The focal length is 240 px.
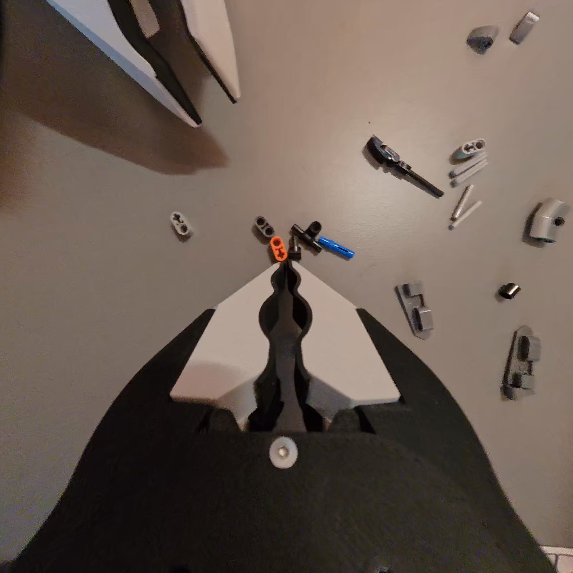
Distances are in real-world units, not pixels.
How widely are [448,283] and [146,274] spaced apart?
196 mm

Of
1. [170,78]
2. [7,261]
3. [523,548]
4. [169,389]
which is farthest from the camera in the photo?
[7,261]

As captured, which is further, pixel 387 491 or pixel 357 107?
pixel 357 107

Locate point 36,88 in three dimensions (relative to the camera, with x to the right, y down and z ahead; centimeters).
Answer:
(-16.0, -12.7, 15.4)

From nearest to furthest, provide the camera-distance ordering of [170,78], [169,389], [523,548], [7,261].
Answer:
[523,548] < [169,389] < [170,78] < [7,261]

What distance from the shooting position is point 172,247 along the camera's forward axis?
156 millimetres

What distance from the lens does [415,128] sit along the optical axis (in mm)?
157

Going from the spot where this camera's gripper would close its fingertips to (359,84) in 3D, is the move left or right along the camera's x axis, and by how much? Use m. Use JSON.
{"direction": "right", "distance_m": 0.047}

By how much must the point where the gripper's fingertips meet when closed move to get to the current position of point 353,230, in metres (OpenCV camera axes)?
(0.043, -0.022, 0.005)

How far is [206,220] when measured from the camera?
15.6cm

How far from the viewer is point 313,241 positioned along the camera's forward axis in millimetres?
151

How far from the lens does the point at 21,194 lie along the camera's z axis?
0.154 m

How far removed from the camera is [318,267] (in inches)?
6.18

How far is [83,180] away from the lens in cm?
15.5

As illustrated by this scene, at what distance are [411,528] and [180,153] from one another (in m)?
0.194

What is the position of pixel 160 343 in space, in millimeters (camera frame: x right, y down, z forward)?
(-82, 37, 156)

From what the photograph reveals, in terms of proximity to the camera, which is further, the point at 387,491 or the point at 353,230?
the point at 353,230

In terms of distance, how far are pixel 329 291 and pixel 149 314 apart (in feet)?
0.394

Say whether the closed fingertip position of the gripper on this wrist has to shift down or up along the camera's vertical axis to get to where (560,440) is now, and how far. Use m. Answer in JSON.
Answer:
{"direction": "down", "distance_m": 0.115}

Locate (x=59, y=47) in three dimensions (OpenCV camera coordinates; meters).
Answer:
(-0.146, -0.153, 0.154)

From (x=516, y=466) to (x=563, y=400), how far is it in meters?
0.053

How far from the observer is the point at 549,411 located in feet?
0.513

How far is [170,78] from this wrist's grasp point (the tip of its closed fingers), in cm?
10.7

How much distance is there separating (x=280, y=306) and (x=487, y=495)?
0.121 m

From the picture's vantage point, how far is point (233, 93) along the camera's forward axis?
117mm

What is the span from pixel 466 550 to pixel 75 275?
20.8 centimetres

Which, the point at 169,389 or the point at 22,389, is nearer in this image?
the point at 169,389
